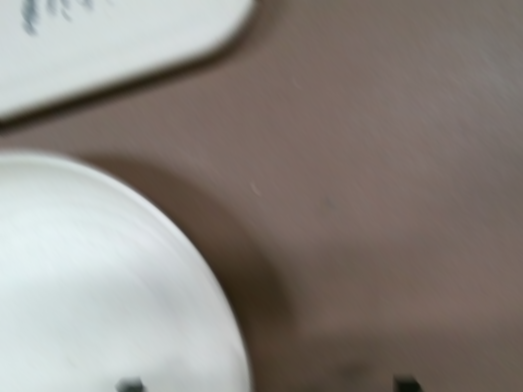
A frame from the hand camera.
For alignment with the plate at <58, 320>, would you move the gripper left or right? left
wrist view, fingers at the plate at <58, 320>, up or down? up
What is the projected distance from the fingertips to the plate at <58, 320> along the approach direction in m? 0.045 meters
